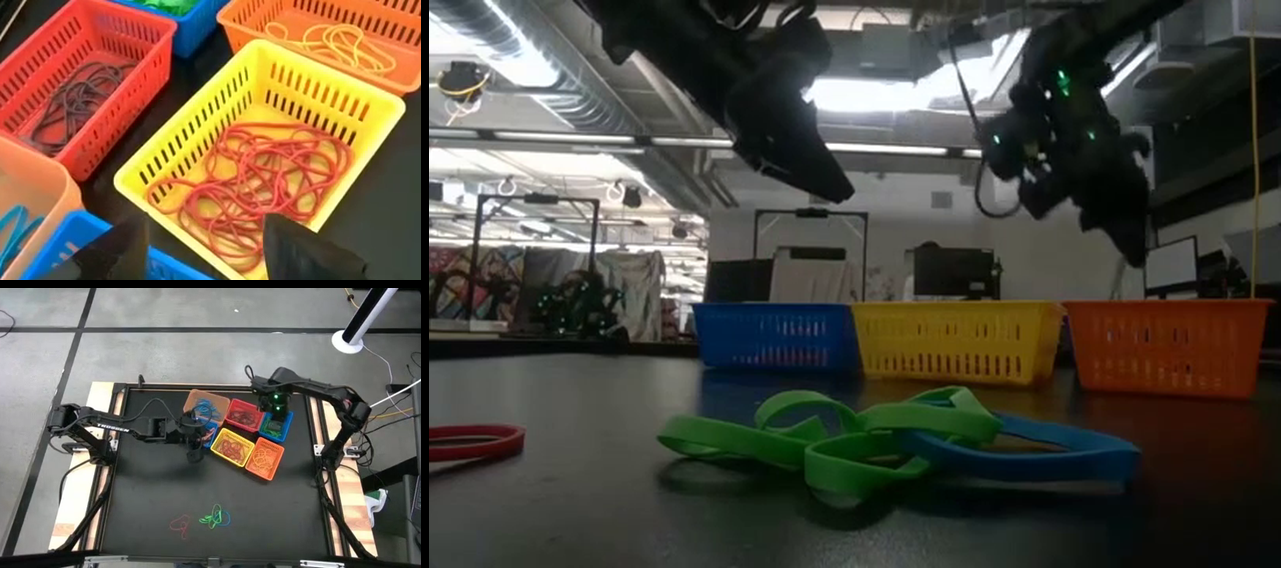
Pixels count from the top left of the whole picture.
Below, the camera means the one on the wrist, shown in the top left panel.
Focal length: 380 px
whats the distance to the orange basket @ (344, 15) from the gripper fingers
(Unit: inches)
Roughly 12.1in
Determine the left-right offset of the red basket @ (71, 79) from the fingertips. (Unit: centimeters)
Left: 10.9cm
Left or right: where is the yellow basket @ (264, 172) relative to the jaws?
Right
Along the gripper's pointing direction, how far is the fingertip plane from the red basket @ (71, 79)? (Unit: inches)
Roughly 10.6in
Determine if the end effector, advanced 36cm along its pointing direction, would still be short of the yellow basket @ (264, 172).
No
